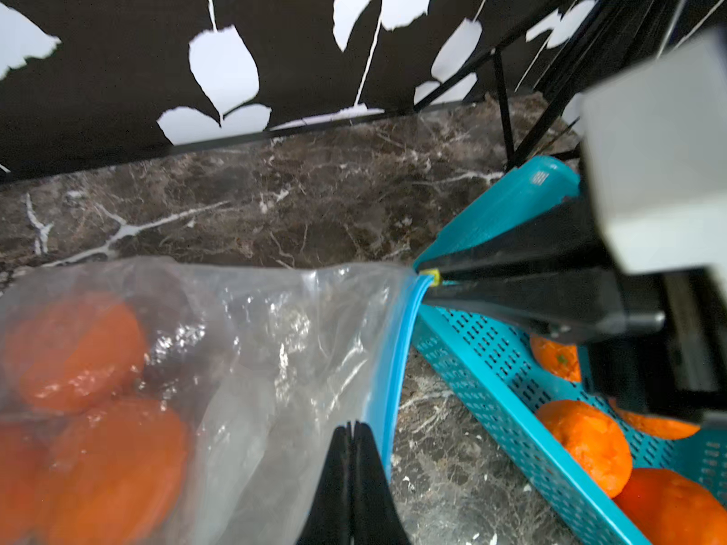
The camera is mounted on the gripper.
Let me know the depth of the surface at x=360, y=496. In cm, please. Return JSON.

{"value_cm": 6.8}

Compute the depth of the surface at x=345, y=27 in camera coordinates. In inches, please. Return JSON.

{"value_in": 14.6}

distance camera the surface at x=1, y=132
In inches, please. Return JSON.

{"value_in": 10.8}

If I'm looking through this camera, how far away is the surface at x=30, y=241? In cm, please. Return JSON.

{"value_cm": 26.3}

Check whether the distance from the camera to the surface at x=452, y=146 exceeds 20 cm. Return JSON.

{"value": true}

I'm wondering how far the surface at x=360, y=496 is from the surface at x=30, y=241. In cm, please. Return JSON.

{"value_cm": 37.0}

